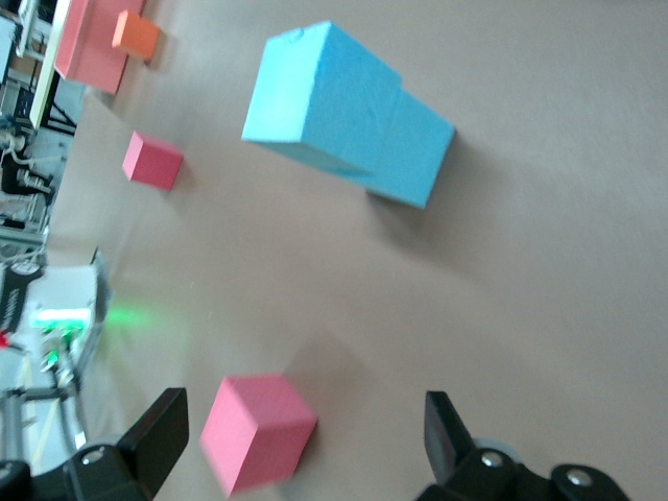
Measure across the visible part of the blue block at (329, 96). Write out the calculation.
Actual size ≈ 7.9 cm
Edges: (258, 74), (391, 116)
Size in pixels = √((391 - 258)² + (116 - 74)²) = 139 px
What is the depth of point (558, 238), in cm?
21.6
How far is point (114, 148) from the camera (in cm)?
88.7
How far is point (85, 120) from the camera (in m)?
1.171
